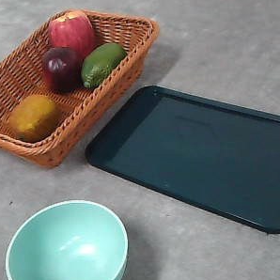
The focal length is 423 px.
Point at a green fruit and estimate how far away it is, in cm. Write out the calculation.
Location: (103, 63)
Edge pixels: (81, 82), (119, 44)
Span in pixels = sqrt((119 - 81)^2 + (82 - 44)^2) = 54 px
Real span ≈ 7.7 cm
Depth = focal length * real span / span in pixels = 423 * 7.7 / 54 = 60.3 cm
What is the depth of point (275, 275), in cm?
39.9
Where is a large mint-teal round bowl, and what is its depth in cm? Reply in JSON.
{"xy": [67, 251], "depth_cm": 45.3}
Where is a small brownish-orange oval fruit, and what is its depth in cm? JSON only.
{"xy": [35, 117], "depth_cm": 54.7}
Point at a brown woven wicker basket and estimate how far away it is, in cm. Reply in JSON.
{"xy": [20, 89], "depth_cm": 64.8}
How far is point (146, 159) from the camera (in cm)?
52.5
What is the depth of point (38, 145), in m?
0.50
